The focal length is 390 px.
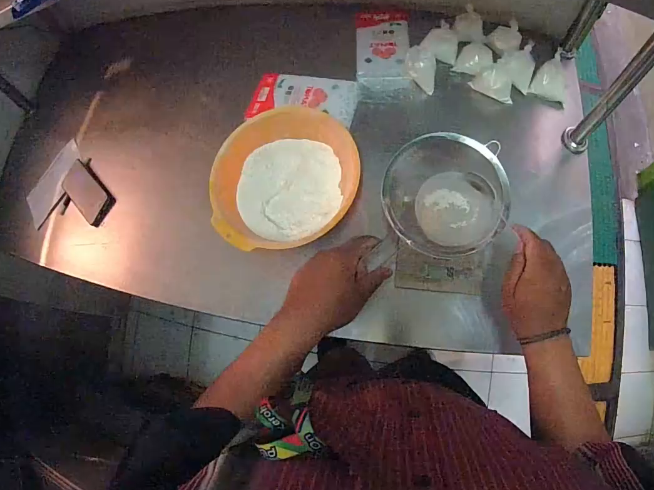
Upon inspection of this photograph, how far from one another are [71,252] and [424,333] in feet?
2.372

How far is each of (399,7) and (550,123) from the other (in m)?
0.402

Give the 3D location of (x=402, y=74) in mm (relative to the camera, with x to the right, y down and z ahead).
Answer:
(132, -324, 668)

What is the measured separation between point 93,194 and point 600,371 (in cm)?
170.8

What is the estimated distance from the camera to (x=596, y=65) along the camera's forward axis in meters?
1.523

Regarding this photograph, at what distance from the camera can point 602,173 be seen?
4.386ft

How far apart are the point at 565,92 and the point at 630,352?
1.178 metres

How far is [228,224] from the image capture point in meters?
0.559

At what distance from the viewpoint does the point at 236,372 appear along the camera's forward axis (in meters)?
0.404

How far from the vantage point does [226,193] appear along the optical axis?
0.581 meters

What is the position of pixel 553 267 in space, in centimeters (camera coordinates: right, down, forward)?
(25.4, 2.8, 38.2)

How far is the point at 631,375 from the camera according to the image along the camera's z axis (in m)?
1.108

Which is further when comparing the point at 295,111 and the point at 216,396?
the point at 295,111

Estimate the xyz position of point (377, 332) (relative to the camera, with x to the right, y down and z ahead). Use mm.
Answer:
(75, 135, 581)

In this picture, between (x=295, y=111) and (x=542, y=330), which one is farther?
(x=295, y=111)

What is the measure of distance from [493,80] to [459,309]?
419 millimetres

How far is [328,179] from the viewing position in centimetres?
63.1

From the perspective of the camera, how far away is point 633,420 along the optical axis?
3.360 ft

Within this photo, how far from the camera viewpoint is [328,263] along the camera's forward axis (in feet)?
1.448

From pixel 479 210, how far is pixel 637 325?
125.7 cm

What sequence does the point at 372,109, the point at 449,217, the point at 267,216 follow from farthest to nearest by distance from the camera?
the point at 372,109 → the point at 267,216 → the point at 449,217

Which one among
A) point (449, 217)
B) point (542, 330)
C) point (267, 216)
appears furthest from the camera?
point (267, 216)
